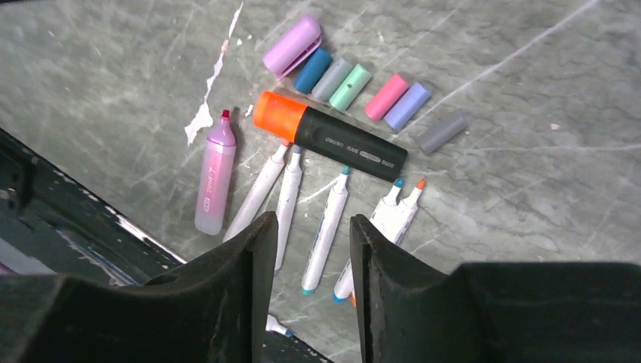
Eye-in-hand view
- What depth does the camera see the chunky pale purple pen cap at (297,44) at (centimetres)?
- 20cm
- Please report the left/right offset of the pink highlighter at (221,140) from the gripper. Measure in centimetres.
- left 7cm
- Is the orange cap at (279,111) less than 4cm from where the fingers end? Yes or no?
- no
- Figure out whether the chunky pale purple pen cap at (297,44) lies left or right of the hand.
- left
